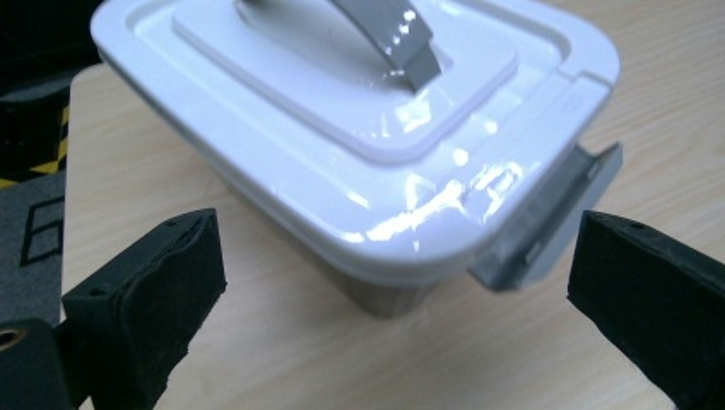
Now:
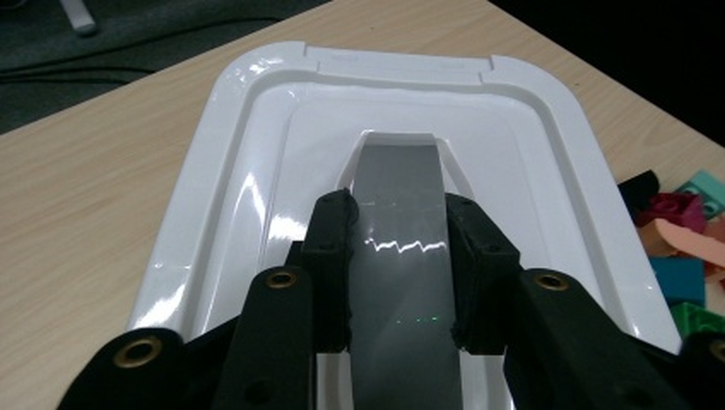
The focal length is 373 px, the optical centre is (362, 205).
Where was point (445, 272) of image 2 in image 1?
out of view
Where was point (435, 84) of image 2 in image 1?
out of view
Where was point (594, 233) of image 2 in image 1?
out of view
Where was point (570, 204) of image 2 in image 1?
out of view
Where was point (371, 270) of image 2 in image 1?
out of view
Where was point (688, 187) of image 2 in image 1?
out of view
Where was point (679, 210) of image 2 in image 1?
out of view
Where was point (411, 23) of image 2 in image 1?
out of view
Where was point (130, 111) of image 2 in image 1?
out of view
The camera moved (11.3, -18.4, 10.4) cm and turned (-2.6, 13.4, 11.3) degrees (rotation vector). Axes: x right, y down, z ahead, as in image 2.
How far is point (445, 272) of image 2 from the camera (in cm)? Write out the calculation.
In image 1: out of view, so can't triangulate
Depth by eye ≈ 9.0 cm
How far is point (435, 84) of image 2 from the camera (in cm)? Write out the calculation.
In image 1: out of view, so can't triangulate
Depth by eye ≈ 20.2 cm
